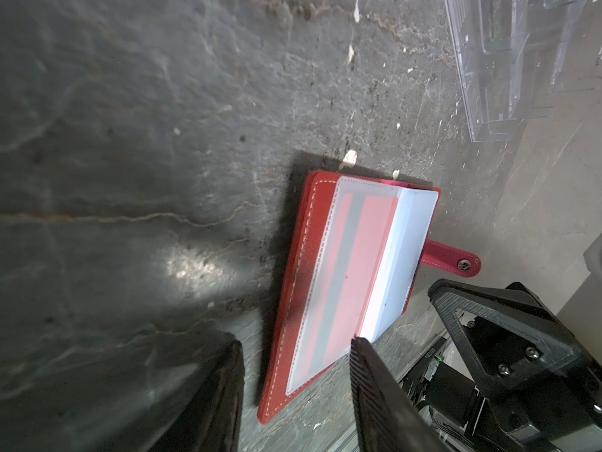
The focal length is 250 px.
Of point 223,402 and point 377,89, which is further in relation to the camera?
point 377,89

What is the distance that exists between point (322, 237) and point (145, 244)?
0.194ft

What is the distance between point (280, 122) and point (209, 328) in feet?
0.220

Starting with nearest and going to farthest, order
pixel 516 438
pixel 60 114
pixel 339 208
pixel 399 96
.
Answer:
pixel 60 114, pixel 339 208, pixel 399 96, pixel 516 438

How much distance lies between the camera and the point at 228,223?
0.078 m

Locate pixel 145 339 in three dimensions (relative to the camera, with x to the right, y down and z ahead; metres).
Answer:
(-0.043, 0.029, 0.070)

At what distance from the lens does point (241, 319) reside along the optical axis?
0.310 ft

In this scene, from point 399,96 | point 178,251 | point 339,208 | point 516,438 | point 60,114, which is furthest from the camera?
point 516,438

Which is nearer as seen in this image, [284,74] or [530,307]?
[284,74]

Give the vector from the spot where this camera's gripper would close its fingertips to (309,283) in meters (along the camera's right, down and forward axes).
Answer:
(0.005, -0.025, 0.006)

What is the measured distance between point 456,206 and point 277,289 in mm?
264

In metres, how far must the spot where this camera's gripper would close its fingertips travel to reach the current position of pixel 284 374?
0.019

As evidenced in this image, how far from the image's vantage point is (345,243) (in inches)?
4.44

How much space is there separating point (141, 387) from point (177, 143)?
6.5cm

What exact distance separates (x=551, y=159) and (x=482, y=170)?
1.284 feet

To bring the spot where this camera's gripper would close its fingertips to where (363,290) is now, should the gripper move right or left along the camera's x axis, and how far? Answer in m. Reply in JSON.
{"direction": "right", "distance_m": 0.036}

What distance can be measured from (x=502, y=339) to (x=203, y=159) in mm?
235

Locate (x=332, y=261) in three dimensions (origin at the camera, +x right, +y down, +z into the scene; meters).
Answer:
(0.013, 0.014, 0.109)

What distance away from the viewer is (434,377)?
0.387 meters

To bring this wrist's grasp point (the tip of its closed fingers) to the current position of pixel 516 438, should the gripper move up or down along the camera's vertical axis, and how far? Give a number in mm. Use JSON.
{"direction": "down", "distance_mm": 82}

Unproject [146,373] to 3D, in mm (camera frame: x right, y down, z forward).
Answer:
(-44, 39, 74)

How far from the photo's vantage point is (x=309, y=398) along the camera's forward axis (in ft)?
0.507

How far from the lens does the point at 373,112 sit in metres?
0.116

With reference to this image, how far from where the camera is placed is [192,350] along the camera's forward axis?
8.3cm

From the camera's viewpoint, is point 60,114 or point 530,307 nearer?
point 60,114

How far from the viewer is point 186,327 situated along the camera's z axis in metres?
0.078

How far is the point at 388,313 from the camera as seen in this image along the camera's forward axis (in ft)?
0.604
